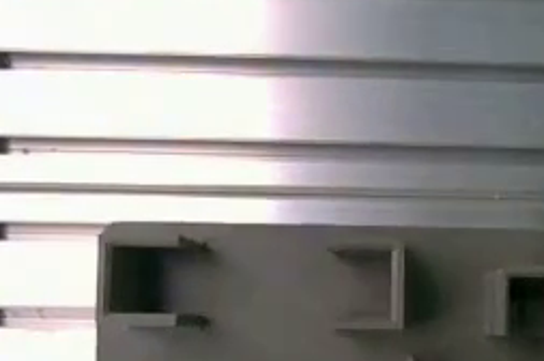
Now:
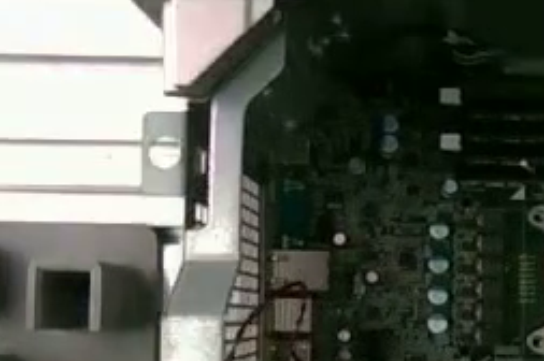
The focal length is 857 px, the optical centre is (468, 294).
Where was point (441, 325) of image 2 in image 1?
out of view
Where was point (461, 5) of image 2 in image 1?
out of view
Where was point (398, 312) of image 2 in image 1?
out of view
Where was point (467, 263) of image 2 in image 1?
out of view
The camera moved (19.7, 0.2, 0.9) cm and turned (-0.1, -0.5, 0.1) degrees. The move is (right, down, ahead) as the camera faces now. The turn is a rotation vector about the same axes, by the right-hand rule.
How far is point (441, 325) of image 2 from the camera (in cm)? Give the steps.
Match in image 1: out of view, so can't triangulate
Depth by eye ~ 37.1 cm
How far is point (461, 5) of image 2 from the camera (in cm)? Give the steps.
Match in image 1: out of view, so can't triangulate
Depth by eye ~ 28.6 cm
